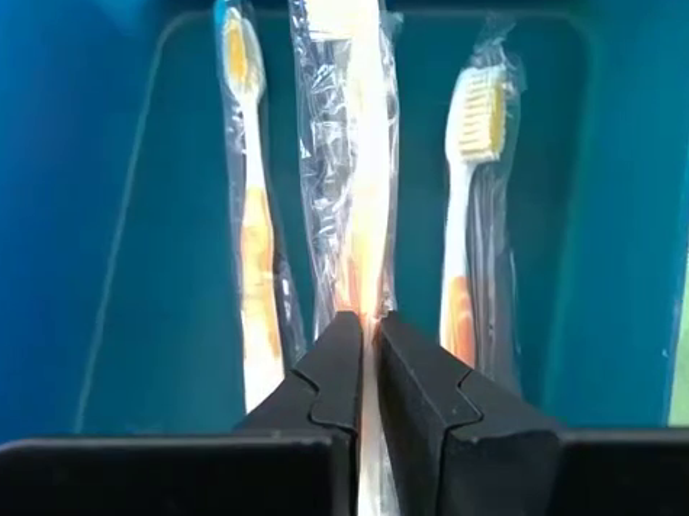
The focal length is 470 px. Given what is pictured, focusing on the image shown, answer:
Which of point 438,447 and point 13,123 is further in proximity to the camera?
point 13,123

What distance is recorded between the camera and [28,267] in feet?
0.520

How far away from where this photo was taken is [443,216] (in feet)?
0.497

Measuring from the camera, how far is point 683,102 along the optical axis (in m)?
0.086

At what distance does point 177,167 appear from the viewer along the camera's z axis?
0.602 ft

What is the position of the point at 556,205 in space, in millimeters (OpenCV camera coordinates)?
(63, -16, 142)

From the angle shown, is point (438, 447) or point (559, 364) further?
point (559, 364)

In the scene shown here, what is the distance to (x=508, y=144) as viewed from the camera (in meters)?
0.142

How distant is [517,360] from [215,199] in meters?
0.118

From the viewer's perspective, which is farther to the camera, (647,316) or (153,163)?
(153,163)

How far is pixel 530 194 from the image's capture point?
0.144 m

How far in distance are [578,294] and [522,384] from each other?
0.030 metres

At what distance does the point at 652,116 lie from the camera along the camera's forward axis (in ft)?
0.323

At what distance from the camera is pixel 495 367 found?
0.139 metres

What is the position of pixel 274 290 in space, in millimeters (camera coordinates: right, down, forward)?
(-23, 11, 158)

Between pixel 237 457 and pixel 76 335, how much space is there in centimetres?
17.4

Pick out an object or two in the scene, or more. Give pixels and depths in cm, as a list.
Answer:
- orange handle [376,289]: 11.5 cm
